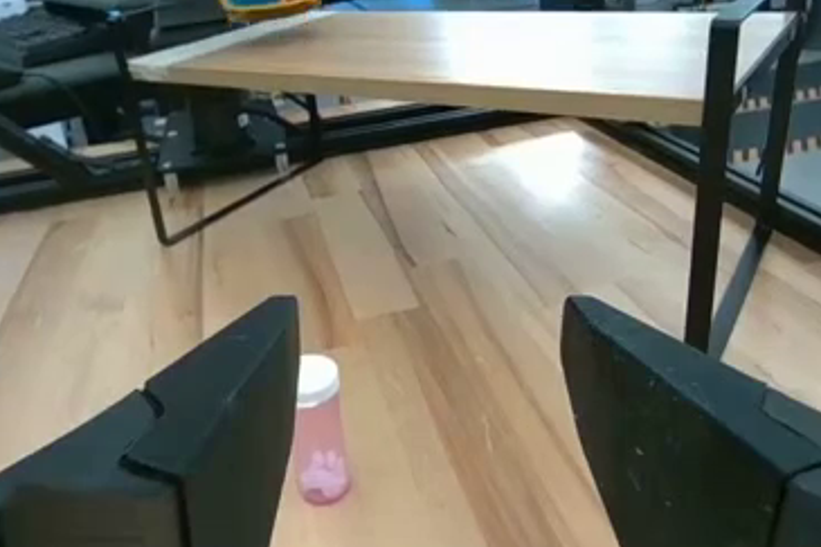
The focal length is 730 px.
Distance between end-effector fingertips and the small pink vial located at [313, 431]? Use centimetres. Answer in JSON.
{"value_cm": 20.7}

